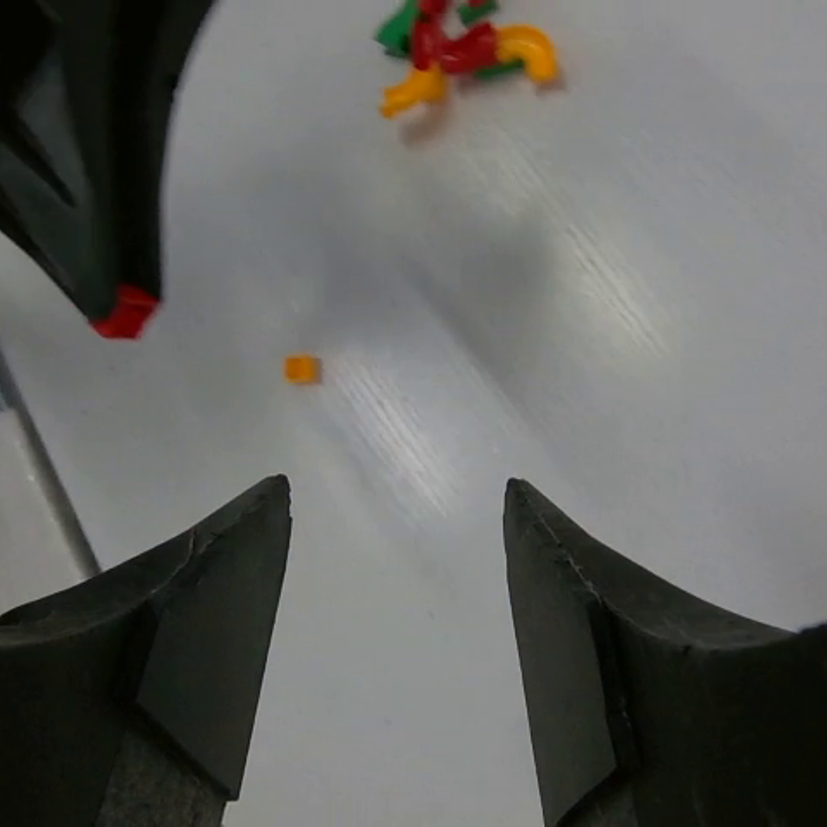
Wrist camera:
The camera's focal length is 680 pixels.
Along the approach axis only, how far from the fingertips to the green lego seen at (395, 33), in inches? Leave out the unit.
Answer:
14.1
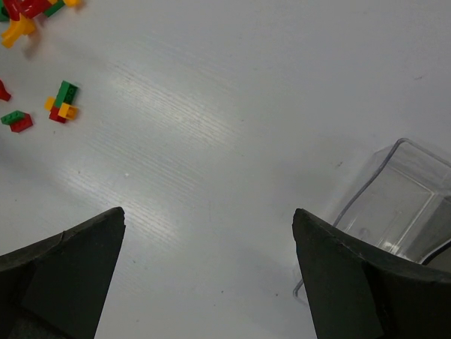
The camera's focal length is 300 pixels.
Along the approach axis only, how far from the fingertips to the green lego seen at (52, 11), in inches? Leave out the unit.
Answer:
11.8
